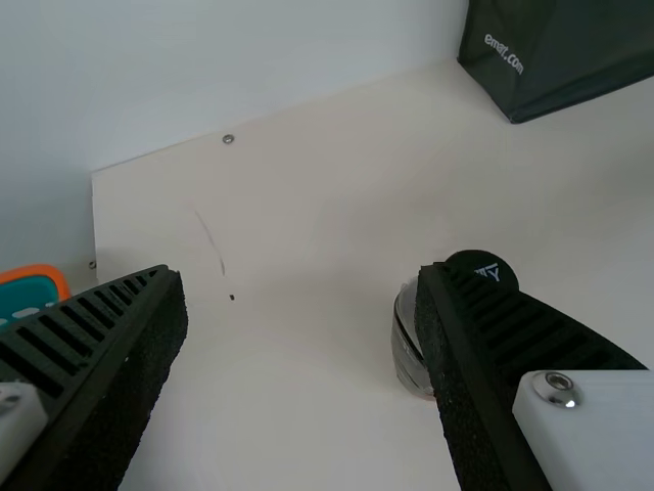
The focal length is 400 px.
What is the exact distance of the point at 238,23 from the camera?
397 millimetres

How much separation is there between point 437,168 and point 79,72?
0.374 meters

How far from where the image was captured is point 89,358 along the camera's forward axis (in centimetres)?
8.0

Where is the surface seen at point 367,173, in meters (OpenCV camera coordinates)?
(0.044, -0.073, 0.439)

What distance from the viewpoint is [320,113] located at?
49.1 centimetres

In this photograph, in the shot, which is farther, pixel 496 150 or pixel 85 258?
pixel 85 258

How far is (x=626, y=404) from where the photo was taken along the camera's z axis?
63 millimetres

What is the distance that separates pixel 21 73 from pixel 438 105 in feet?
1.421

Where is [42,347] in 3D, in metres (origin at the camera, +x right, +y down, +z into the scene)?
(-0.059, 0.023, 0.082)

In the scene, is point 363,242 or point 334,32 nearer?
point 363,242

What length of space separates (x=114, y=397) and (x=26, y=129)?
1.477 ft

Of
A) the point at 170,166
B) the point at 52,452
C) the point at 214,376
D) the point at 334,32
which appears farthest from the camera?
the point at 170,166

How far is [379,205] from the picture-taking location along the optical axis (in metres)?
0.418

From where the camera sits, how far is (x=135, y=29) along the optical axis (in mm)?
368

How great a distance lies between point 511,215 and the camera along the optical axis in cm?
39.8

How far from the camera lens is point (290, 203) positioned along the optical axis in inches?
16.86

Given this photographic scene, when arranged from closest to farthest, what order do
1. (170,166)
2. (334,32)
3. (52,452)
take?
1. (52,452)
2. (334,32)
3. (170,166)

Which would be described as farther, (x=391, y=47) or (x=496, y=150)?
(x=391, y=47)

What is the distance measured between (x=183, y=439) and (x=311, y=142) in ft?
1.074

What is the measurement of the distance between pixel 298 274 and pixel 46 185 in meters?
0.329

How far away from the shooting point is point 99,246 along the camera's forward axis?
1.389 feet

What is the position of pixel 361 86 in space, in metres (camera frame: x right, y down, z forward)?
(0.044, -0.195, 0.507)

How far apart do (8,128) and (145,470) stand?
1.168ft
